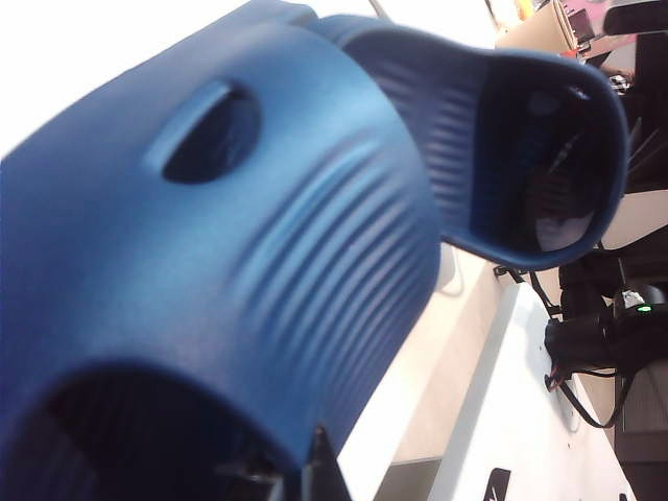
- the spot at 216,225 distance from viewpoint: 9 cm
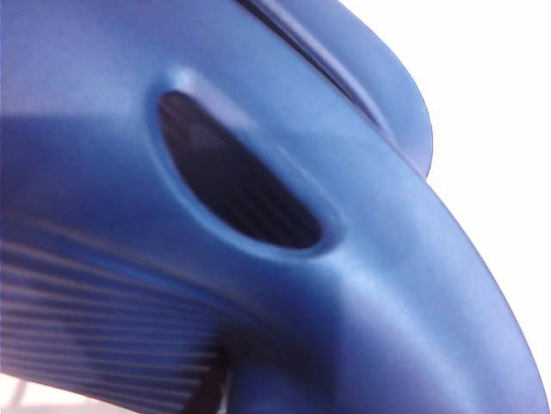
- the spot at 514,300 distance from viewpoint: 18 cm
